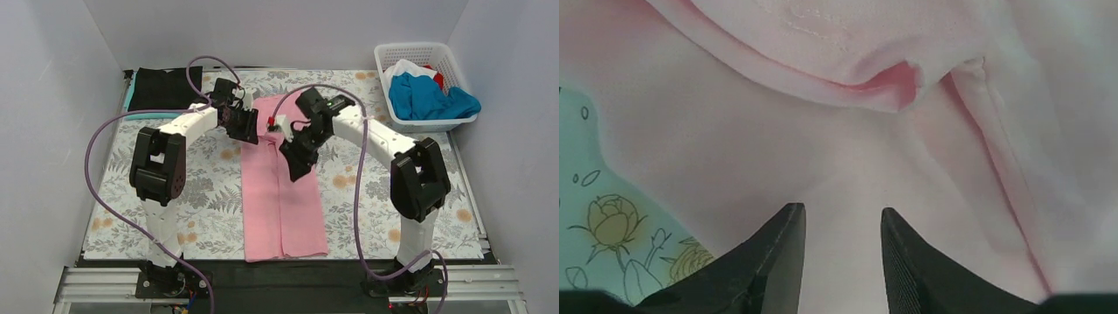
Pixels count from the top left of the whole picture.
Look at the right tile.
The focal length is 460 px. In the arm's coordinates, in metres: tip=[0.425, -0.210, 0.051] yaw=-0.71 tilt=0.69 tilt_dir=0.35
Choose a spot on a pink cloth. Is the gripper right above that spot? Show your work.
Pink cloth: pixel (831, 30)
Going straight down, the gripper lands at: (808, 183)
Offset right in the image ≈ 0.009 m
Offset up in the image ≈ 0.057 m
Image right, in the arm's axes = (cos(yaw), sin(yaw)) = (cos(-0.71), sin(-0.71)) = (0.758, -0.652)
Image up, in the arm's axes = (-sin(yaw), cos(yaw)) = (0.652, 0.758)
Move = offset right × image right + offset up × image up = 0.009 × (0.758, -0.652) + 0.057 × (0.652, 0.758) = (0.044, 0.037) m
Goal = tip + move = (0.425, -0.210) + (0.044, 0.037) = (0.469, -0.173) m
Length of the move = √(0.044² + 0.037²) = 0.057 m
Lined up (within 0.02 m)? 0.057 ≥ 0.02, so no
